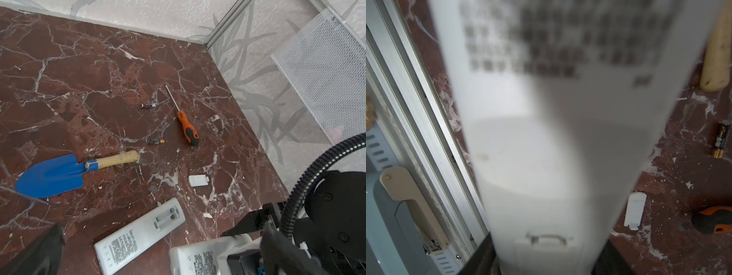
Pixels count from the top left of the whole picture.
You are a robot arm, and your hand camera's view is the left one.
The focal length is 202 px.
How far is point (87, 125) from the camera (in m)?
0.42
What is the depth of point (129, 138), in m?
0.46
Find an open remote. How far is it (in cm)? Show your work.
Position in the image: (139, 240)
Opposite edges: (99, 262), (181, 209)
Apparent size = √((181 − 99)² + (262 − 209)²) = 98 px
True size ≈ 17.5 cm
Depth = focal length × true size / apparent size = 202 × 17.5 / 98 = 36.1 cm
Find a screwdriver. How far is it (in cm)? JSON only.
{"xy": [186, 127], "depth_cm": 54.9}
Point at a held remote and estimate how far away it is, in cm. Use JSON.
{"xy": [195, 270], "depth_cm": 20.3}
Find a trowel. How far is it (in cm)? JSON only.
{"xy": [61, 174], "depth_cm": 34.0}
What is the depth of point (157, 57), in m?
0.66
